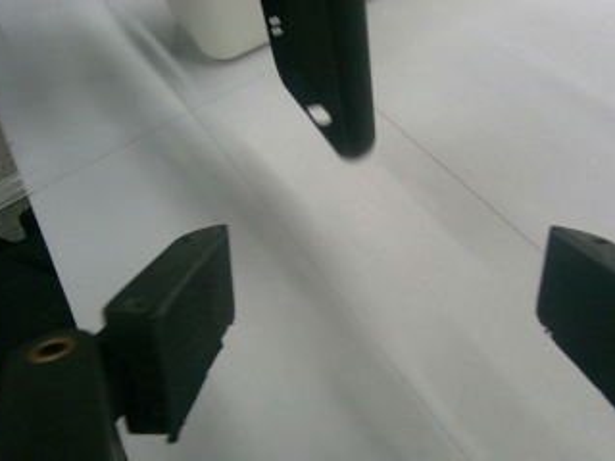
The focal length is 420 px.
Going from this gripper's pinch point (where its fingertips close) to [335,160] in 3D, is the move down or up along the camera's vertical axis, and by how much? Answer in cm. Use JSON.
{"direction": "up", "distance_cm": 4.7}

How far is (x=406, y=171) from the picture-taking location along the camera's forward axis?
0.230 metres

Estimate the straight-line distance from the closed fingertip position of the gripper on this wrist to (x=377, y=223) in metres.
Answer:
0.107

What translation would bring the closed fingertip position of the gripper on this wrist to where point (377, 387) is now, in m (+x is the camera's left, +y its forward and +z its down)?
(-0.010, 0.064, 0.060)

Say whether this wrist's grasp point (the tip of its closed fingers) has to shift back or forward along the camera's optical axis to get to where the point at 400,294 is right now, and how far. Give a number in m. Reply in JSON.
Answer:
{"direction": "forward", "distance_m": 0.083}

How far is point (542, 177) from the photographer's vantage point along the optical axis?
0.705 feet

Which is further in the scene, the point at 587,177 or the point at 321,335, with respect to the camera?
the point at 587,177

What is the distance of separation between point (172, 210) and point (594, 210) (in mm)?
225

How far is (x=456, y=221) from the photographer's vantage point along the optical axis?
0.209m

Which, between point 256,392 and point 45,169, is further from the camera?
point 45,169

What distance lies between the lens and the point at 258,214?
0.754ft

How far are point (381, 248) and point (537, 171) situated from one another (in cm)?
9.8

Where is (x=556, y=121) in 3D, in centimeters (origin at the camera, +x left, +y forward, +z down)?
(-14.8, 23.4, -6.4)

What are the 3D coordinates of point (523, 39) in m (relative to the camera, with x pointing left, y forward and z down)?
(-0.150, 0.274, -0.133)

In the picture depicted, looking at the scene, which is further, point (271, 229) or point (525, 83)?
point (525, 83)

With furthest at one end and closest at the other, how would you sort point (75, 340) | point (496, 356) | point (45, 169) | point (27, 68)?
point (27, 68) > point (45, 169) > point (496, 356) > point (75, 340)

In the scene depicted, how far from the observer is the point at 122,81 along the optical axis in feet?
0.999

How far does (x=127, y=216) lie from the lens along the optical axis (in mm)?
242

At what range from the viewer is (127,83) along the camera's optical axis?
0.991 feet

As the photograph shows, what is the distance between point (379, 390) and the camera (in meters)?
0.174

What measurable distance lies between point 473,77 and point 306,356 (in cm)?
20.3

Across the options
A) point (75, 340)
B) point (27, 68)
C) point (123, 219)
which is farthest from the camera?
point (27, 68)

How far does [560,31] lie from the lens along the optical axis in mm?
273

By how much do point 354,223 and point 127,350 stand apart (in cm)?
15.9

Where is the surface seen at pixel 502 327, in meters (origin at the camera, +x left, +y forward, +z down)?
(-0.087, 0.179, 0.043)

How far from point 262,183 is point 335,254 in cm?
6.3

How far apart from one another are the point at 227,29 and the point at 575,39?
235mm
